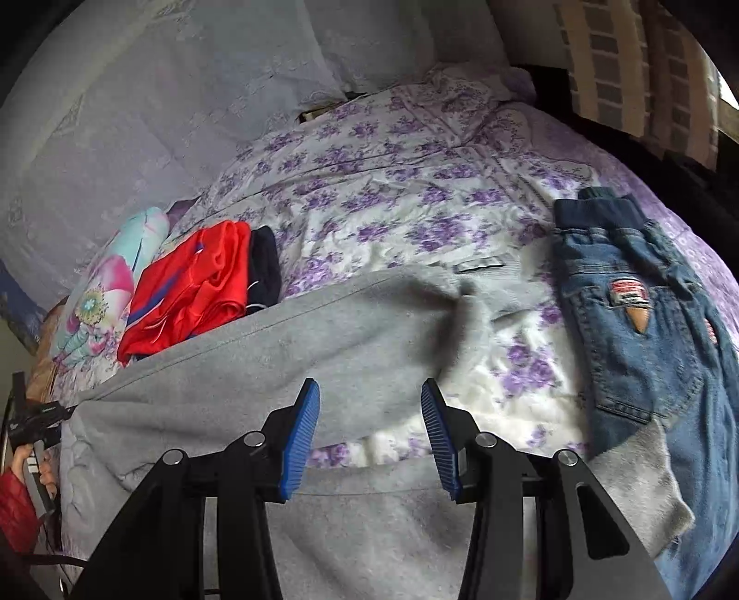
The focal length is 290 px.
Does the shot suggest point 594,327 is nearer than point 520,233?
Yes

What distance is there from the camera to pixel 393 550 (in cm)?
13.2

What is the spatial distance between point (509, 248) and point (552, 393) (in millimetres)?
159

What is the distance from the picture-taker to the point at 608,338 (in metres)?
0.150

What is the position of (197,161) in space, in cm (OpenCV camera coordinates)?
(-45.3, -39.7, 55.9)

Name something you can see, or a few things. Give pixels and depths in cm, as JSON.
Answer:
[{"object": "grey sweatpants", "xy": [295, 341], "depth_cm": 25.8}, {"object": "small label", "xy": [478, 265], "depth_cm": 25.4}]

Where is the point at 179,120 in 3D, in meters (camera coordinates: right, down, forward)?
(-0.477, -0.483, 0.458)

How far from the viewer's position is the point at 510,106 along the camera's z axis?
402mm

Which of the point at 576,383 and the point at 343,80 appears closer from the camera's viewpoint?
the point at 576,383

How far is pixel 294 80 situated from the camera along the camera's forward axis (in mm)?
439

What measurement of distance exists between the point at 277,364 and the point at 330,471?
0.360ft

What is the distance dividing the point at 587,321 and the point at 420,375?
0.452 ft

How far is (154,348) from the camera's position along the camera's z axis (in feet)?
0.880

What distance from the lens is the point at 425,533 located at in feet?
0.441

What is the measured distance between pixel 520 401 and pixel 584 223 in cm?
17.8

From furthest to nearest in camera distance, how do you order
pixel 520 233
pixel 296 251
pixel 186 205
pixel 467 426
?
1. pixel 186 205
2. pixel 296 251
3. pixel 520 233
4. pixel 467 426

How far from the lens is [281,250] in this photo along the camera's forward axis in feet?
1.285

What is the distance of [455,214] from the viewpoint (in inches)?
12.82
